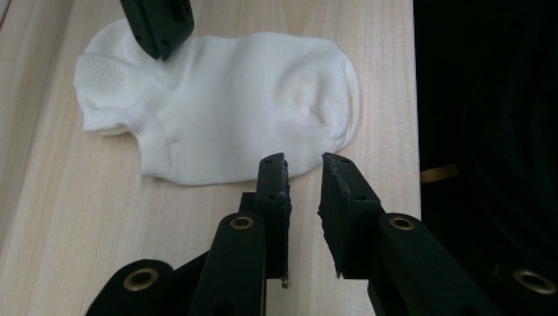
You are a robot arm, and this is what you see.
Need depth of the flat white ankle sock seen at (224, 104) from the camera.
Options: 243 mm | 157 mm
157 mm
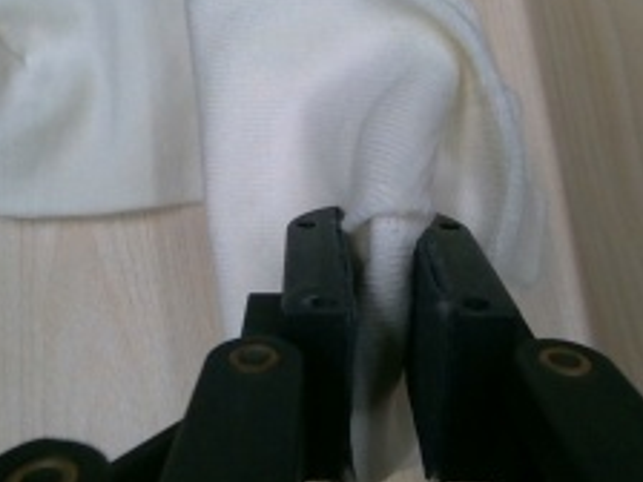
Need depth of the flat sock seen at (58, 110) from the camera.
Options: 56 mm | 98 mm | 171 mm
171 mm
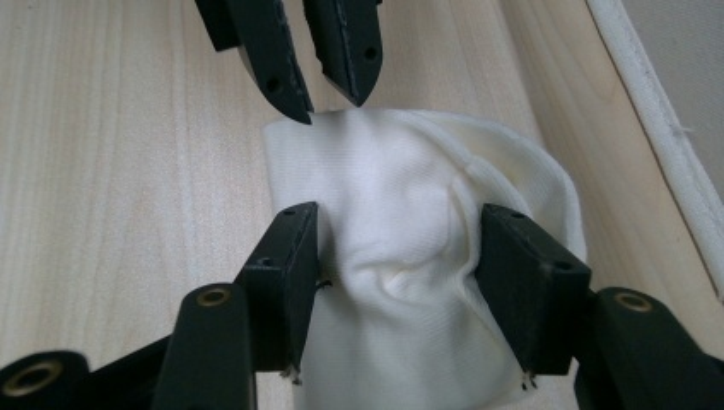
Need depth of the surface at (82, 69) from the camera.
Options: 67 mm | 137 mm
137 mm
